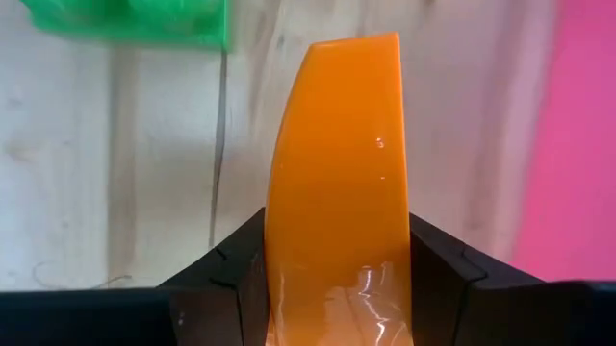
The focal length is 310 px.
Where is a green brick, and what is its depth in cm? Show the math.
Position in the image: (125, 22)
Edge pixels: (35, 25), (228, 25)
Apparent size = 228 − 35 = 193 px
Physical size ≈ 6.4 cm
Distance = focal length × physical size ÷ apparent size = 310 × 6.4 ÷ 193 = 10.3 cm
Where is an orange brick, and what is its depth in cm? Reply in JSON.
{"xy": [339, 164], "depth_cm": 7.8}
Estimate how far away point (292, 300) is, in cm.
8.0
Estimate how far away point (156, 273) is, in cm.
14.0
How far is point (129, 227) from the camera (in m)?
0.135
